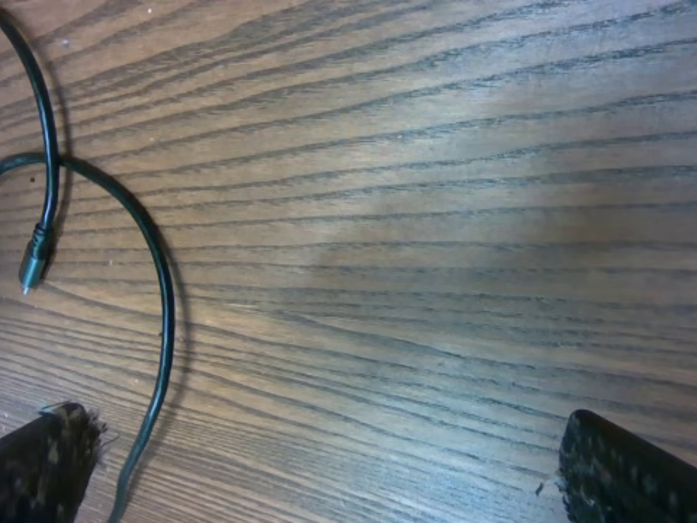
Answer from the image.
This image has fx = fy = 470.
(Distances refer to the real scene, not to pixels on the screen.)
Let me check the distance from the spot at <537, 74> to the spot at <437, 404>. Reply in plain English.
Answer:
The spot at <437, 404> lies at a distance from the spot at <537, 74> of about 10.9 cm.
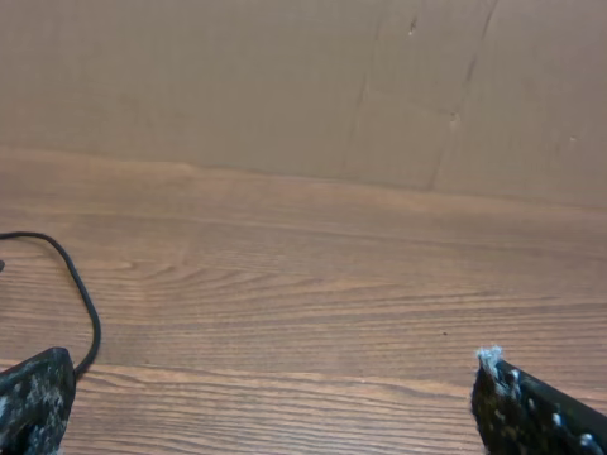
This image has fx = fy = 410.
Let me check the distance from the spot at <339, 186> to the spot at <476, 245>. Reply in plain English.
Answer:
The spot at <476, 245> lies at a distance from the spot at <339, 186> of about 20.4 cm.
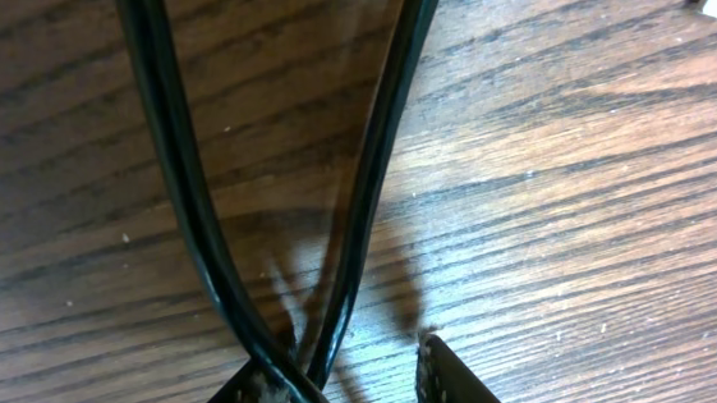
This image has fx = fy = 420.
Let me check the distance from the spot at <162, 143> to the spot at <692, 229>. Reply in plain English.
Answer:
The spot at <692, 229> lies at a distance from the spot at <162, 143> of about 11.7 cm.
